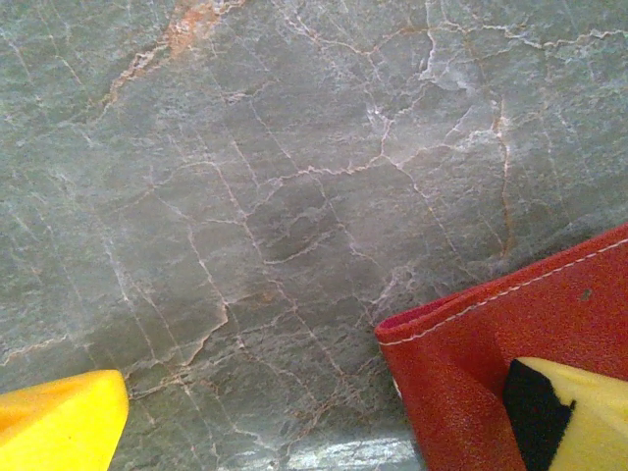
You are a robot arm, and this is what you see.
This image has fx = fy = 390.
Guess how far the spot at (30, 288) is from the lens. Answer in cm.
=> 9.8
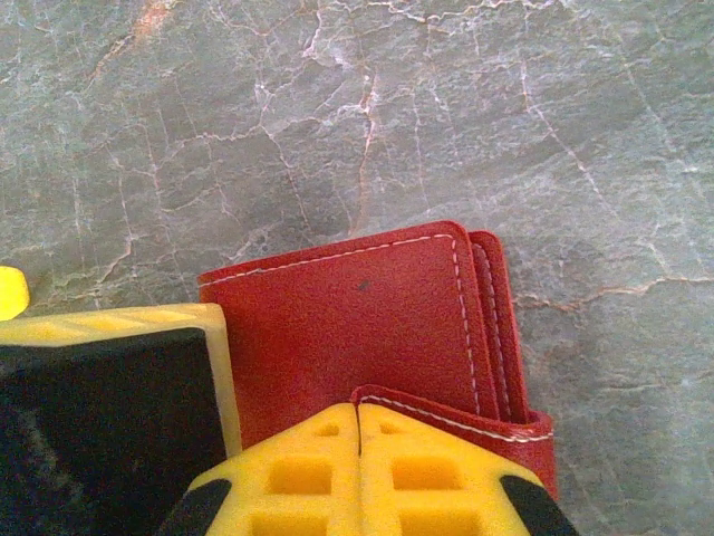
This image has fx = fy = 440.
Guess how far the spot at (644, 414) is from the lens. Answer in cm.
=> 8.3
